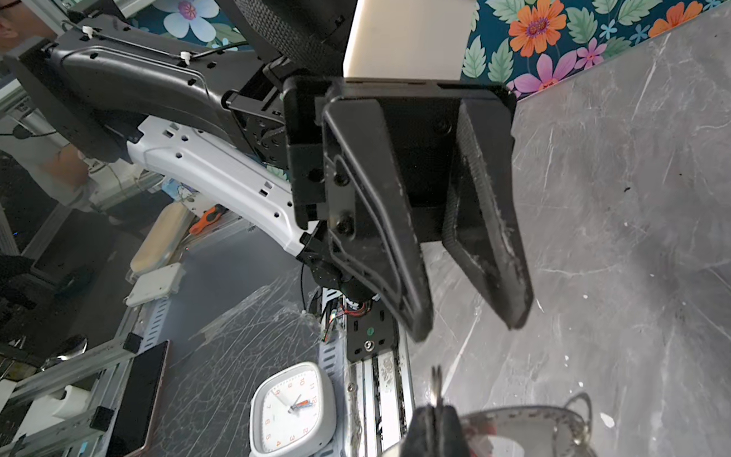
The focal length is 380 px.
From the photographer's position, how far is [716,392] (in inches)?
11.28

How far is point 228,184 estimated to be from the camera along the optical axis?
1.427 feet

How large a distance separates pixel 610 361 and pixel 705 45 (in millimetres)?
503

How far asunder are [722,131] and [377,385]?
0.533 metres

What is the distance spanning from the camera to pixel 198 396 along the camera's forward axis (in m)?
0.614

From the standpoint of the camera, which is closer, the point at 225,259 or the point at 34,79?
the point at 34,79

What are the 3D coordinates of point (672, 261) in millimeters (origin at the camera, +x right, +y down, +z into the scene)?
(334, 35, 358)

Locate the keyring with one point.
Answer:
(521,416)

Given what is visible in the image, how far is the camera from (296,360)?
1.816 ft

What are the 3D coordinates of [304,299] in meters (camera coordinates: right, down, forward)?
(-0.085, 0.101, 0.612)

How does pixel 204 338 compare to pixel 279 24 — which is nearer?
pixel 279 24

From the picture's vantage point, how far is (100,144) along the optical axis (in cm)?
40.0

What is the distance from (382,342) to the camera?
49.4 centimetres

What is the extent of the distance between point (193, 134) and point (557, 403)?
45.3 centimetres

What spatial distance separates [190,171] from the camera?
426 mm

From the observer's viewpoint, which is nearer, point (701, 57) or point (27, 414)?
point (701, 57)

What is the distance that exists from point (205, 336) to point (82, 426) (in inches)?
8.00

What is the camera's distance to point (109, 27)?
1.111 ft
